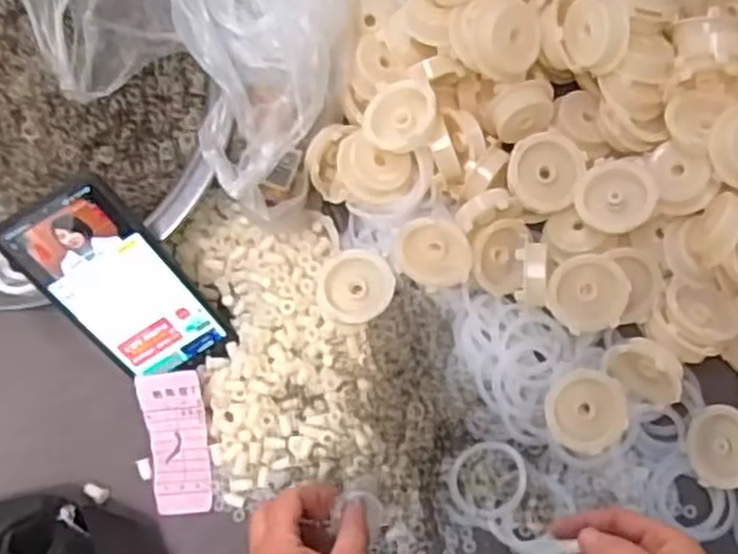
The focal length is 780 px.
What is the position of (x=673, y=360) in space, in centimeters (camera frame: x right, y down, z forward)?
(20.3, 5.6, 49.6)

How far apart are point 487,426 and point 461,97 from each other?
0.240 m

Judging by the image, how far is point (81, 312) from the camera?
22.16 inches

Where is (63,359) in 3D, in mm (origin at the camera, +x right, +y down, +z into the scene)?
(-223, 63, 621)

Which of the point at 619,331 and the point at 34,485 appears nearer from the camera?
the point at 619,331

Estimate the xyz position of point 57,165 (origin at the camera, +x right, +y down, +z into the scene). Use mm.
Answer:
(-229, -83, 628)

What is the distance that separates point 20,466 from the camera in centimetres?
61.6

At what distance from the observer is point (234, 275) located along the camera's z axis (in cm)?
60.9

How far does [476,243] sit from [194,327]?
0.698 ft

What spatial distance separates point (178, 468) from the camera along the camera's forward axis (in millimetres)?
592

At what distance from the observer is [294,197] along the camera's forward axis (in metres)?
0.589

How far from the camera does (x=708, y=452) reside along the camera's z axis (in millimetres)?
504

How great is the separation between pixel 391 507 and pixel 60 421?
10.00 inches

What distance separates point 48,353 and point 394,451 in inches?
10.88

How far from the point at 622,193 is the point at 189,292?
312 millimetres

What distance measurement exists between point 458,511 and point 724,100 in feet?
1.091

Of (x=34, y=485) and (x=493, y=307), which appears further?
(x=34, y=485)

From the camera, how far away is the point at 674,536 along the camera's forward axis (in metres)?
0.410

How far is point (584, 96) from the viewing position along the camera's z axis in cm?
55.4

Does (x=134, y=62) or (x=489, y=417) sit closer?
(x=489, y=417)

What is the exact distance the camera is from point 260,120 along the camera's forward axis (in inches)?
21.25
